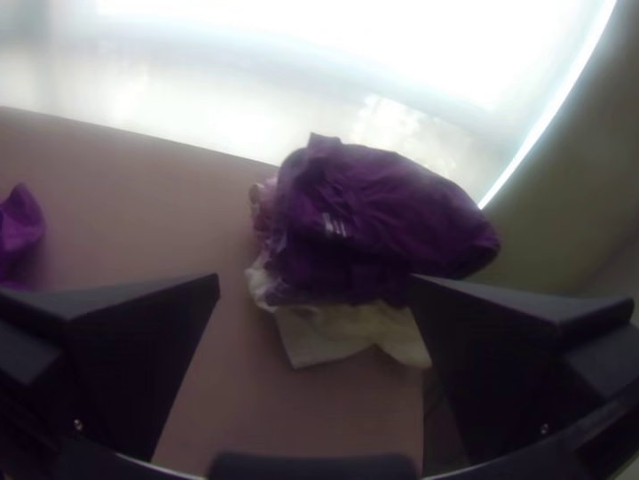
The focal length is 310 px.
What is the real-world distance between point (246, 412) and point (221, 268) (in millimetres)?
215

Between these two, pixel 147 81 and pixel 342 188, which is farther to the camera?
pixel 147 81

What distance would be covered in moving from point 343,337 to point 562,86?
2.431ft

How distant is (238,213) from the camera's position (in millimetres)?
515

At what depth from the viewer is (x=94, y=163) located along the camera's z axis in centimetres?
47.7

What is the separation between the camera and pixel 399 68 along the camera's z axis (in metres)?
0.54

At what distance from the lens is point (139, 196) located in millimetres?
472

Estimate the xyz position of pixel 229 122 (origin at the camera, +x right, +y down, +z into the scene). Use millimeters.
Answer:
(-217, -278, 669)

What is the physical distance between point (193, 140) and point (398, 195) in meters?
0.58

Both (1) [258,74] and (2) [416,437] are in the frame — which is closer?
(2) [416,437]

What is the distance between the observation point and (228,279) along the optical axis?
0.44 meters

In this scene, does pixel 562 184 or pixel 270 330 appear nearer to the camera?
pixel 270 330

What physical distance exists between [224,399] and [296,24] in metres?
0.64

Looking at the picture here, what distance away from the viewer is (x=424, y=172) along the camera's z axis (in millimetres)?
428

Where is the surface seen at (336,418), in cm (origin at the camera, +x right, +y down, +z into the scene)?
(2.4, 24.3, 36.3)

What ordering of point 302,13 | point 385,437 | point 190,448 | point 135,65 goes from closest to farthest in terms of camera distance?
point 190,448
point 385,437
point 302,13
point 135,65

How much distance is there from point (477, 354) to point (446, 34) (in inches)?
24.53

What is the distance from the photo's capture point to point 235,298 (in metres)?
0.43

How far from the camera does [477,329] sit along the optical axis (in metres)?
0.07

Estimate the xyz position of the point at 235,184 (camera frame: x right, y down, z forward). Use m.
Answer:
(-0.157, -0.102, 0.550)

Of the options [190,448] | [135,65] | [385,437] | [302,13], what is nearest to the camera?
[190,448]

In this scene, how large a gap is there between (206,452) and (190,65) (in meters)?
0.71

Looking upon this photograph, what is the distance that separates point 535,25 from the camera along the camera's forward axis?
1.292 ft
